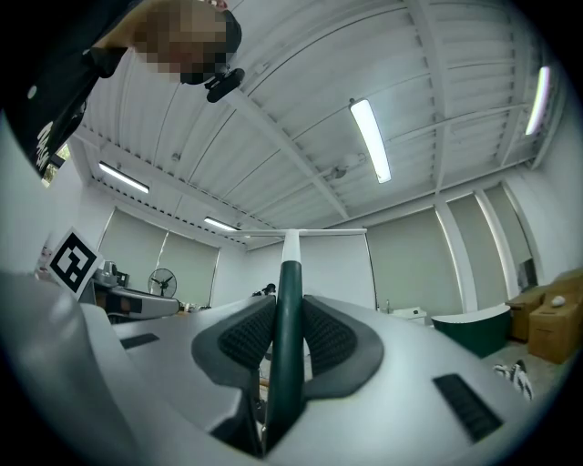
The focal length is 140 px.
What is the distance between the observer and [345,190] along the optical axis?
2.312 metres

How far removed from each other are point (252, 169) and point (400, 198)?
2678mm

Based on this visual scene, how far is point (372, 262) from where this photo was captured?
243.6 centimetres

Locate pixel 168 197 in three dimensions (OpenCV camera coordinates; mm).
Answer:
(-2755, -736, 2408)

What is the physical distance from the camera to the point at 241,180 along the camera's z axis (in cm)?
213.9

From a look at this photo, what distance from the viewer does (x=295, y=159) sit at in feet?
5.075

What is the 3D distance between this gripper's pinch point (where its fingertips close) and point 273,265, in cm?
397.8

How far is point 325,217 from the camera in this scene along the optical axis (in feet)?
10.310

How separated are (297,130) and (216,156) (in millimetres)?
1180

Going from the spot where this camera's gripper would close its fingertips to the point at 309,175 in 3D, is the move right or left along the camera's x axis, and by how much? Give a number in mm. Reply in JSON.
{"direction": "right", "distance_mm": 242}

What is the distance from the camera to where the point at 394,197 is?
223.1cm

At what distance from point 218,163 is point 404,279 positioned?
3639mm

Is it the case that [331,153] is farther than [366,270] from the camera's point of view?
No

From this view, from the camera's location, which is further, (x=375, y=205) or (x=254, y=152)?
(x=375, y=205)

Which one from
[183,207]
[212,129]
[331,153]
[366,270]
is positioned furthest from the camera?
[183,207]

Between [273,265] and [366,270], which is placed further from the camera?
[273,265]

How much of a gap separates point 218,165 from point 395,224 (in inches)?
132.76

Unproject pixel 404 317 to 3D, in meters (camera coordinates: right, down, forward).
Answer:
(1.521, 1.180, 1.335)

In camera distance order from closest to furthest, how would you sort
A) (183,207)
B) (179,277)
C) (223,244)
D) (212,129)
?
(212,129), (183,207), (179,277), (223,244)

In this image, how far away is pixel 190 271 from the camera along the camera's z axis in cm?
341.0

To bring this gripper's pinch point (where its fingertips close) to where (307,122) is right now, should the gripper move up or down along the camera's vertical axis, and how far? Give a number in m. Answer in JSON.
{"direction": "up", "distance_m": 1.267}

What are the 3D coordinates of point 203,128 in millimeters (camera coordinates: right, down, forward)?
(-1079, -1238, 1269)

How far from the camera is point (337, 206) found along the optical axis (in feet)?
7.909

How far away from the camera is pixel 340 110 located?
114.4 centimetres

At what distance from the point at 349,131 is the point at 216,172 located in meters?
2.007

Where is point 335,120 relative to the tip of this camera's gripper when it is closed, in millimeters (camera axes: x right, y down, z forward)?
(498, -1281, 1147)

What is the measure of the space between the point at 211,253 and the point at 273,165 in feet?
11.941
